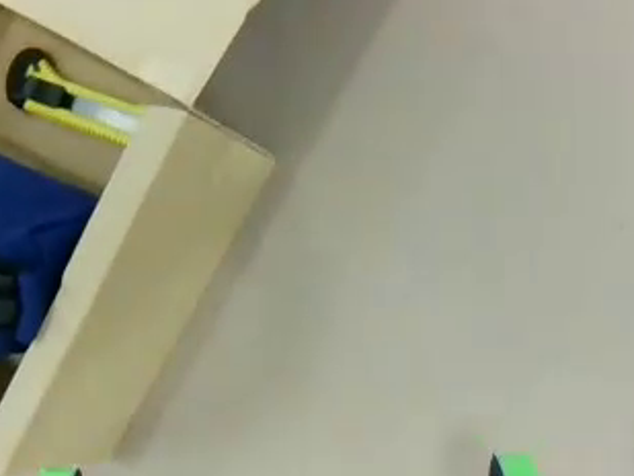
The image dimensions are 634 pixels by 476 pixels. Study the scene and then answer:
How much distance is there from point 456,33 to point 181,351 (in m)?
0.20

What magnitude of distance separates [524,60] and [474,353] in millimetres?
132

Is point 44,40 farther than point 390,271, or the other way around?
point 44,40

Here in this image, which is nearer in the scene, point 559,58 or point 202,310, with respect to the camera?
point 559,58

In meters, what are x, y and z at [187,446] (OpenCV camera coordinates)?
(-0.063, 0.103, 0.355)

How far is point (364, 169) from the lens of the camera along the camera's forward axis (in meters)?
0.34

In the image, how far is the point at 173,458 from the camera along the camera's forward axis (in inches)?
14.08

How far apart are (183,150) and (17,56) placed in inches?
8.12

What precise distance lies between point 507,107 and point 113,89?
0.22 m

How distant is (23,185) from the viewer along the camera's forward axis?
0.34 metres

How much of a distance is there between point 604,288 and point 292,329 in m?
0.14

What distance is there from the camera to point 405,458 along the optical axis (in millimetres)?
316

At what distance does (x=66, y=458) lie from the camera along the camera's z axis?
0.34m

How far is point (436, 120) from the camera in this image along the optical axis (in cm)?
33.3

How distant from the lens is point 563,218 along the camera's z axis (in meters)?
0.31

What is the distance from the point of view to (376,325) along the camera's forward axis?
33.0cm

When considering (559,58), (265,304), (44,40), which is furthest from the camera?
(44,40)

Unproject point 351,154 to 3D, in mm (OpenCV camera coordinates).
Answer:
(16, -39, 346)

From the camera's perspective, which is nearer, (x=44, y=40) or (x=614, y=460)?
(x=614, y=460)

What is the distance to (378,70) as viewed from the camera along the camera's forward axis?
0.35 m

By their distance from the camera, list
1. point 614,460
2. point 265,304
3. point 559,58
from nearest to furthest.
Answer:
1. point 614,460
2. point 559,58
3. point 265,304

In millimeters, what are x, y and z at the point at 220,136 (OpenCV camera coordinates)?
(-40, -42, 307)

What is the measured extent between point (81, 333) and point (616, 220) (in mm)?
227
